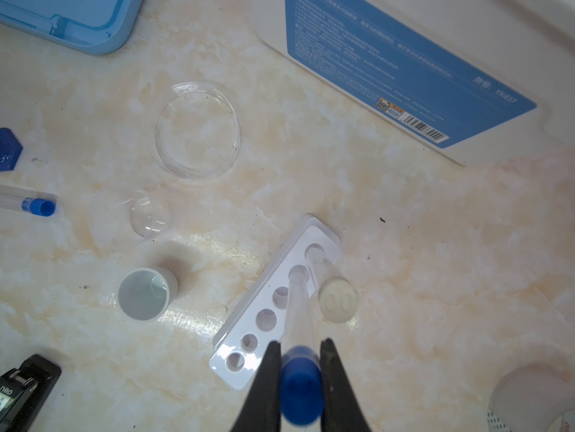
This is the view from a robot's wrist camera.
Q1. Need the closer of the pale cup @ (147,295) and the blue-capped test tube @ (300,389) to the camera. Answer in JSON.
A1. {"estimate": "blue-capped test tube"}

Q2. How far into the scene is the point at (426,300), counting from the camera? Give it in m. Roughly is fine. Answer in JSON.
A2. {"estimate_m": 0.25}

Q3. Guess how far the white rack @ (255,305) is from the lens. Give it in m. Roughly is fine. Answer in JSON.
A3. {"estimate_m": 0.20}

Q4. Report the depth value at the table @ (422,261). Give it in m. Roughly is fine. Answer in JSON.
A4. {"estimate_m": 0.25}

Q5. Camera-to-pale-stoppered tube @ (338,305) range? Give it in m. Roughly is fine. Answer in JSON.
A5. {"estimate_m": 0.09}

Q6. which one is more distant the point at (21,233) or the point at (504,126)
Answer in JSON.
A6. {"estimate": "point at (21,233)"}

Q7. Could you estimate how far the point at (571,43) is from the camera? Give it in m. Roughly is fine. Answer in JSON.
A7. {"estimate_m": 0.10}

Q8. Estimate depth: the point at (477,361). Give it in m. Roughly is fine. Answer in JSON.
A8. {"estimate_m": 0.25}

